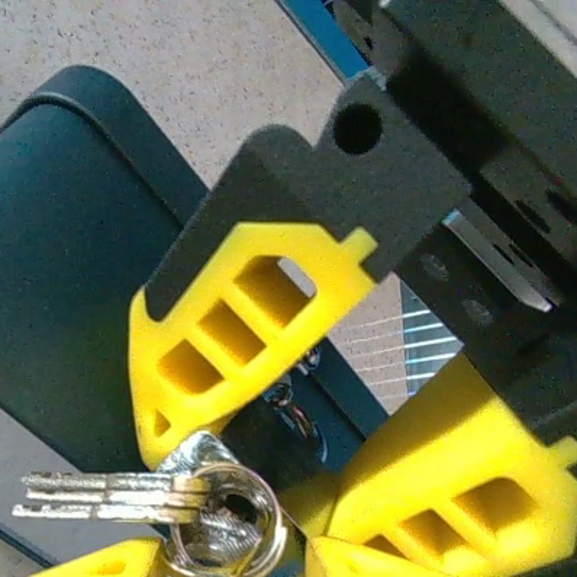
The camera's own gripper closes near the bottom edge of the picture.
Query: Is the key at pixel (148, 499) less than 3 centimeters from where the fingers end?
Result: Yes
